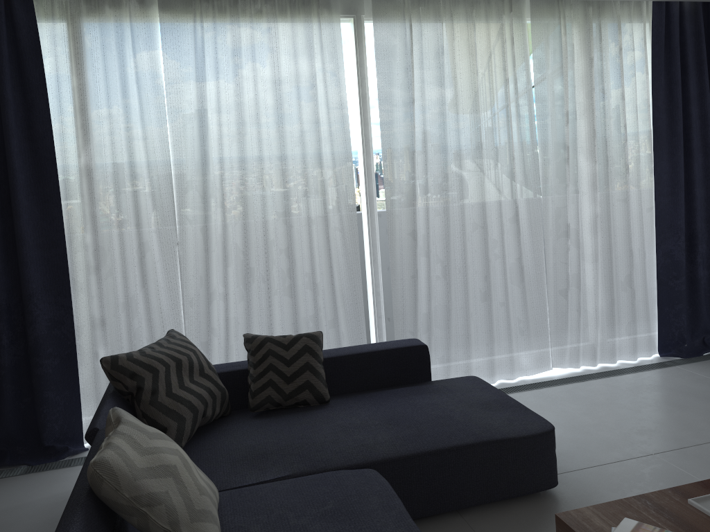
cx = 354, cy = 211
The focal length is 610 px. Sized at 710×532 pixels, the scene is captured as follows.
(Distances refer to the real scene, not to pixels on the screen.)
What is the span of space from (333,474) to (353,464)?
4.4 inches

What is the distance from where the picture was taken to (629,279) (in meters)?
4.34

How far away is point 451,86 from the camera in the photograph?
402 centimetres

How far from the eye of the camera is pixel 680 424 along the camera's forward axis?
3.27 metres

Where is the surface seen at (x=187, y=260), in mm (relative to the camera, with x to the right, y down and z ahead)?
(-1000, 295, 3657)

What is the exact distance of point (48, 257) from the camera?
3415mm

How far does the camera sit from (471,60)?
400cm

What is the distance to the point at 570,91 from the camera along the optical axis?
4.24 metres

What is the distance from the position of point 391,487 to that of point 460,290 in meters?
1.99

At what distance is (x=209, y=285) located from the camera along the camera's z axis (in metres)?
3.64

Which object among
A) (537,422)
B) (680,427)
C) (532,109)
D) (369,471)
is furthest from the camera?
(532,109)

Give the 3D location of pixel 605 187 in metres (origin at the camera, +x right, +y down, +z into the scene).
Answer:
(1.76, -0.17, 4.31)

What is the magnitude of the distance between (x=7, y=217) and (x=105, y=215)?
1.65 ft

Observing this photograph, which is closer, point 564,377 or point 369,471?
point 369,471

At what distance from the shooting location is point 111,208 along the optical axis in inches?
141

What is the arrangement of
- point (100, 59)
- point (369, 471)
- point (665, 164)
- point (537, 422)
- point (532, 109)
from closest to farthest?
point (369, 471) < point (537, 422) < point (100, 59) < point (532, 109) < point (665, 164)

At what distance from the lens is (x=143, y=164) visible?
3600 mm

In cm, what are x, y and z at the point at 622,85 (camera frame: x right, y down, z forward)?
(187, -88, 428)

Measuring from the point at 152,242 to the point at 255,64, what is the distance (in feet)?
4.06

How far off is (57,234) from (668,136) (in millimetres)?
4114

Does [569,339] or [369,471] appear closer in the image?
[369,471]

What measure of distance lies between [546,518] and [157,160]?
8.95 ft

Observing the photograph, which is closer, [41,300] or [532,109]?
[41,300]
